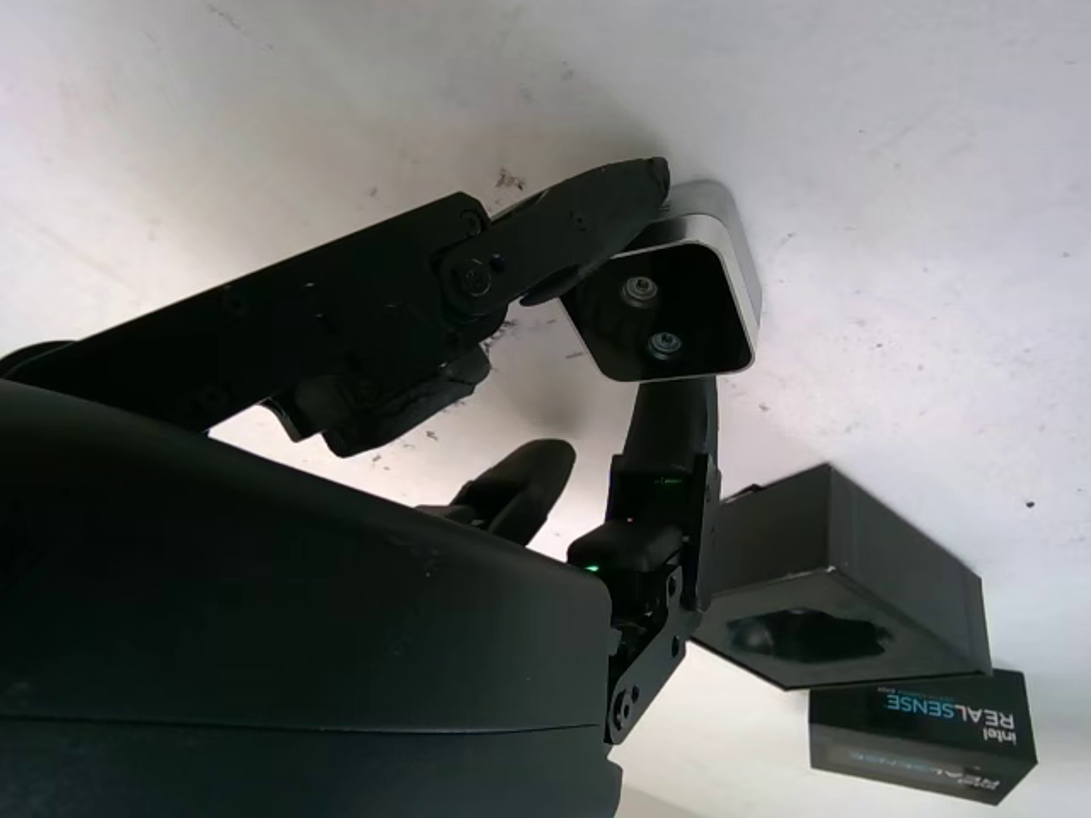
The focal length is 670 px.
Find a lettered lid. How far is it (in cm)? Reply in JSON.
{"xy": [928, 735], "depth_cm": 29.7}
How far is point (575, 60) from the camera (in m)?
0.136
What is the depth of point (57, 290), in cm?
25.5
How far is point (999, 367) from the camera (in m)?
0.167
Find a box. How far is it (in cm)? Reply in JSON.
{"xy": [844, 580], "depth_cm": 19.6}
